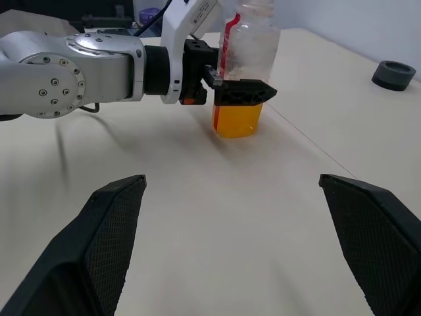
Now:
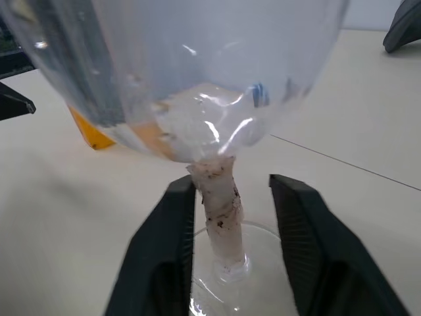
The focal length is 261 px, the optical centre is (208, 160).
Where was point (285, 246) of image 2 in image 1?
on the gripper
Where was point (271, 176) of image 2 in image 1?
on the gripper
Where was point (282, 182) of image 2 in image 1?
on the gripper
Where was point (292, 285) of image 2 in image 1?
on the gripper
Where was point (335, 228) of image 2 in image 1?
on the gripper
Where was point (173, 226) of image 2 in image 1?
on the gripper
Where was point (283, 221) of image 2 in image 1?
on the gripper
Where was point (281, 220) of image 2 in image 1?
on the gripper
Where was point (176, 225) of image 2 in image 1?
on the gripper
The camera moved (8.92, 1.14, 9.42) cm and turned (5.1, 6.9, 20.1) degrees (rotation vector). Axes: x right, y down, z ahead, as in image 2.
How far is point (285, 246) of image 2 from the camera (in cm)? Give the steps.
Same point in image 1: it moves with the camera, so can't triangulate
Estimated depth ≈ 8.2 cm
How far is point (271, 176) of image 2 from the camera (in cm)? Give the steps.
Same point in image 1: it moves with the camera, so can't triangulate
Estimated depth ≈ 9.7 cm
